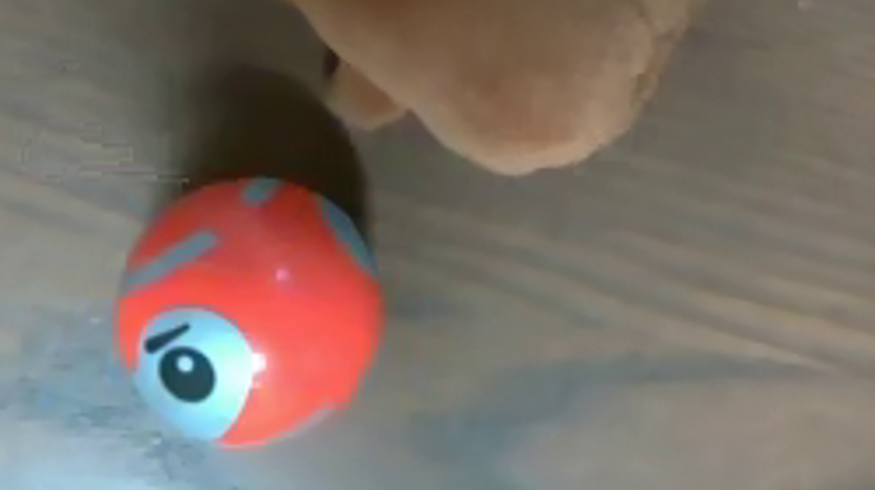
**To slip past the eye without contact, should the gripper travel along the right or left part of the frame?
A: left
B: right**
B: right

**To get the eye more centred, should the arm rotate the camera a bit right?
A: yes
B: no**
B: no

